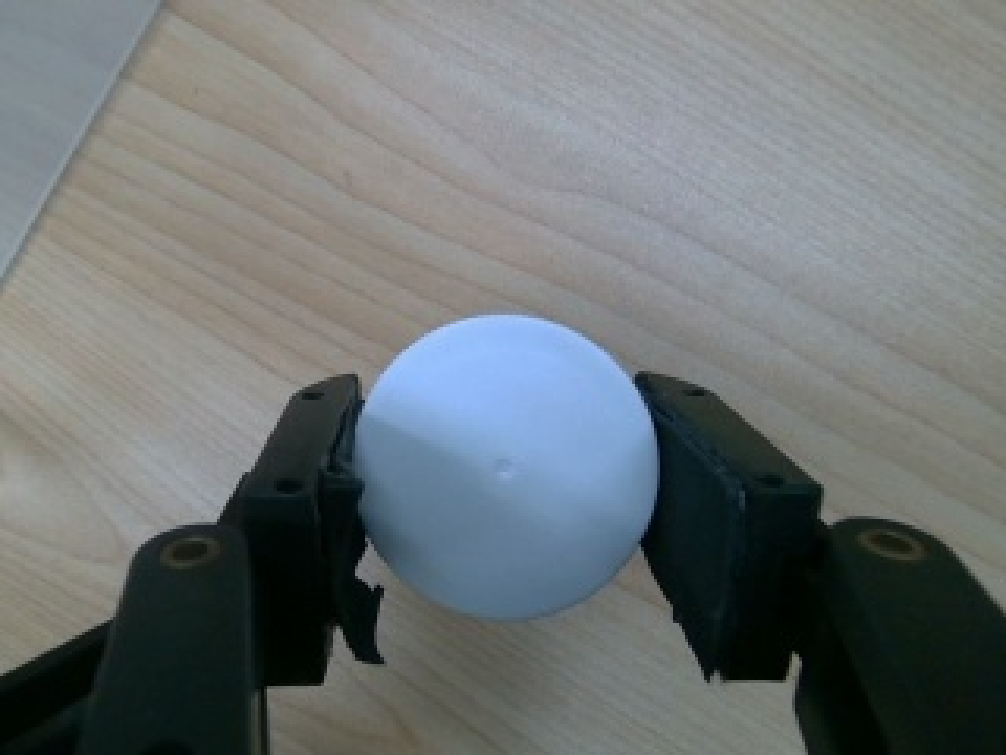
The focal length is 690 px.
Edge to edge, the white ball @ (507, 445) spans 39mm.
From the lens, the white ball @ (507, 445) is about 87mm away.
